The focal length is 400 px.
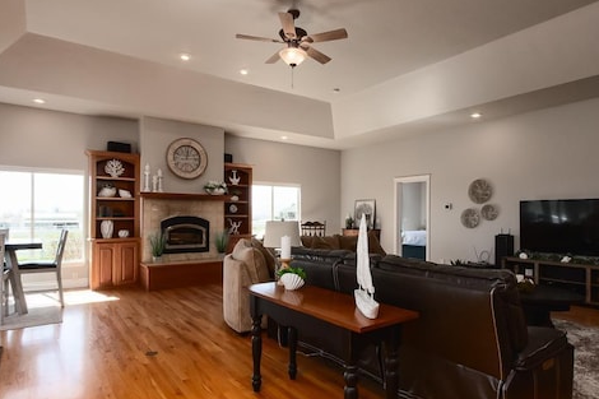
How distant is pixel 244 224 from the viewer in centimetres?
881

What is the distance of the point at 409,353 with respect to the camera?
2.48 m

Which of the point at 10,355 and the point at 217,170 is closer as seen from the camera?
the point at 10,355

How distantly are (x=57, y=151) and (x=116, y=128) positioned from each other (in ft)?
3.35

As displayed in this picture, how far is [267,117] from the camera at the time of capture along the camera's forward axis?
7.62m

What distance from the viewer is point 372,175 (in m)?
9.27

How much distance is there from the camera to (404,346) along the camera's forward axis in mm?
2499

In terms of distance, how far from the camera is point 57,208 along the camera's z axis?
282 inches

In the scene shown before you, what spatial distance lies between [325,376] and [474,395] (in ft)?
4.44

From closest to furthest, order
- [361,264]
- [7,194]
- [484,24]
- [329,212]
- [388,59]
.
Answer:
1. [361,264]
2. [484,24]
3. [388,59]
4. [7,194]
5. [329,212]

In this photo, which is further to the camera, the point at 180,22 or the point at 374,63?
the point at 374,63

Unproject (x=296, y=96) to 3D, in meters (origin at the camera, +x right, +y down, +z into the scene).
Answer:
(-0.04, -1.96, 7.56)

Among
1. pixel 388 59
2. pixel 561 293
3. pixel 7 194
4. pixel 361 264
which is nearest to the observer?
pixel 361 264

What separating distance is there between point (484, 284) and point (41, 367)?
11.9 ft

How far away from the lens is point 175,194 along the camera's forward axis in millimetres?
7268

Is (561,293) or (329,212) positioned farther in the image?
(329,212)

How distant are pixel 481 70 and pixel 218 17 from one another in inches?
138

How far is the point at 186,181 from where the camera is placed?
7.62m

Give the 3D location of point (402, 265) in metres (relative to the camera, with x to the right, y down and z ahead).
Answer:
(0.68, 0.43, 2.55)

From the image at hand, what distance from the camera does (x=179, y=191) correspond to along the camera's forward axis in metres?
7.53

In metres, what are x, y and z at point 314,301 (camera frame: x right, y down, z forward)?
(0.10, 0.67, 2.60)

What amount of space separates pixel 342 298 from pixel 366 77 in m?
4.55

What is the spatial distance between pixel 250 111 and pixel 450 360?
19.8 ft
